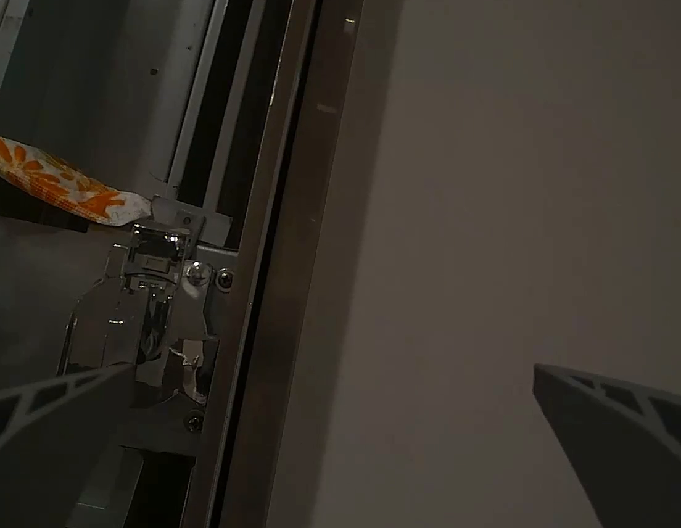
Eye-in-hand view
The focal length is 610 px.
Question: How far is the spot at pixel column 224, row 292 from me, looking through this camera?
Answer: about 0.288 m

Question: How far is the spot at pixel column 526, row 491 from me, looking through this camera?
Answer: about 0.346 m

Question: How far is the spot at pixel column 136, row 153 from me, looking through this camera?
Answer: about 0.340 m

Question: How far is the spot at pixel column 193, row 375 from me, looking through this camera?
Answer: about 0.279 m

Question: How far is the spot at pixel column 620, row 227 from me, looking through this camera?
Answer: about 0.366 m

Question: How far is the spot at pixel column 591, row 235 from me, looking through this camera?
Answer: about 0.364 m

